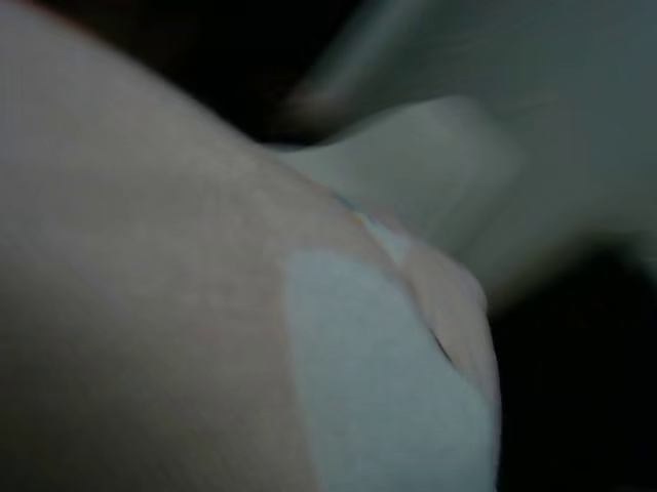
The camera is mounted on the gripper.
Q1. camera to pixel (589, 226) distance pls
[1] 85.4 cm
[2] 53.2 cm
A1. 1

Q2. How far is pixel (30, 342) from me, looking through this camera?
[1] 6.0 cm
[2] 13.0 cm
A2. 1

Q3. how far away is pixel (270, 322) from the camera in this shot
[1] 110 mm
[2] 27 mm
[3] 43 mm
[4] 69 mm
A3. 4

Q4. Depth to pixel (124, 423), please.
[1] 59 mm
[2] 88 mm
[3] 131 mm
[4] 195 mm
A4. 1

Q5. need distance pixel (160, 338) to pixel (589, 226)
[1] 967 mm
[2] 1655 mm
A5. 1

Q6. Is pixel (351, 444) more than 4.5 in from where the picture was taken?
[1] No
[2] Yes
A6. 1

